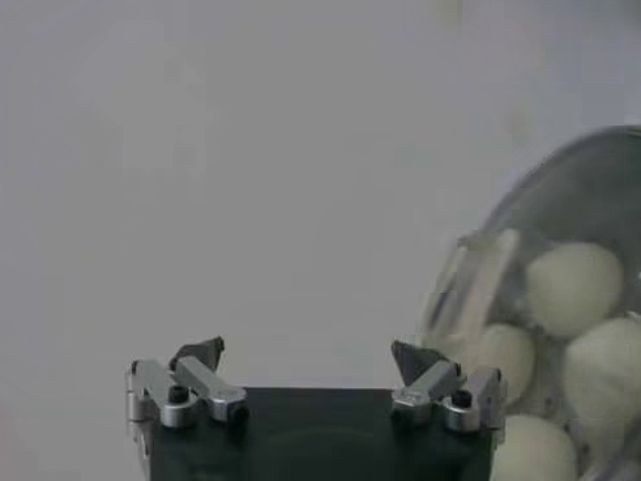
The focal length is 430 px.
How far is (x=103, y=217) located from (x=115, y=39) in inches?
10.95

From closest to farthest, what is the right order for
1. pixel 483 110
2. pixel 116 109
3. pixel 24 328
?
pixel 24 328, pixel 116 109, pixel 483 110

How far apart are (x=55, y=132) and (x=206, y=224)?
267 mm

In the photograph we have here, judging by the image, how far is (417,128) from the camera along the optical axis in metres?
0.682

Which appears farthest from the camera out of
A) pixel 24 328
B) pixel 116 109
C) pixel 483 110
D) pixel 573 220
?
pixel 483 110

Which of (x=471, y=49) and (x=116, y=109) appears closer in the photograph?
(x=116, y=109)

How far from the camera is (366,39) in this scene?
68.9 cm

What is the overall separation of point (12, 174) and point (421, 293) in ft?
2.073

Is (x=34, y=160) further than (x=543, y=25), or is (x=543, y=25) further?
(x=543, y=25)

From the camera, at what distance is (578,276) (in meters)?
0.365

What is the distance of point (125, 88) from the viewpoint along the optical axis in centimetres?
63.6

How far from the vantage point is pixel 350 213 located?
2.153ft

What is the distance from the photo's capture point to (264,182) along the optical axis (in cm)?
64.8

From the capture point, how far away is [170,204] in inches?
24.67

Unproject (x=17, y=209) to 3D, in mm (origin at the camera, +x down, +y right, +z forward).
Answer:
(-45, -446, 599)

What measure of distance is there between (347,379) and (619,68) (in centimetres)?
66.1

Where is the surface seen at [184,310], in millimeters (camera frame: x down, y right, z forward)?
(101, -198, 611)

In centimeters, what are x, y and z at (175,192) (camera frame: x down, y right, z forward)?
(-7.1, -21.7, 62.9)

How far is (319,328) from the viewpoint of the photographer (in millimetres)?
630

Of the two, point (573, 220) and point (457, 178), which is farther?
point (457, 178)

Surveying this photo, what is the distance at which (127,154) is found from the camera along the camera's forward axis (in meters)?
0.626

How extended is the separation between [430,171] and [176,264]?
1.342ft

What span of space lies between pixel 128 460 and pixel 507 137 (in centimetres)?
73.8
